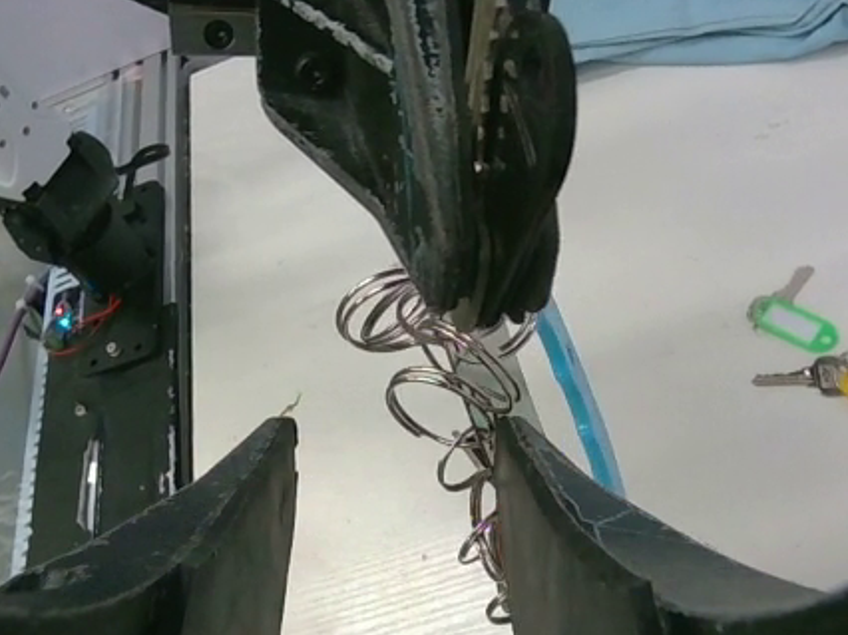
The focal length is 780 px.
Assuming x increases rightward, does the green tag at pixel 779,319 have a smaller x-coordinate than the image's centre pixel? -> no
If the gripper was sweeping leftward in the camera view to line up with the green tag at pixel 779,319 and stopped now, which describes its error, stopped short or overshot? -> overshot
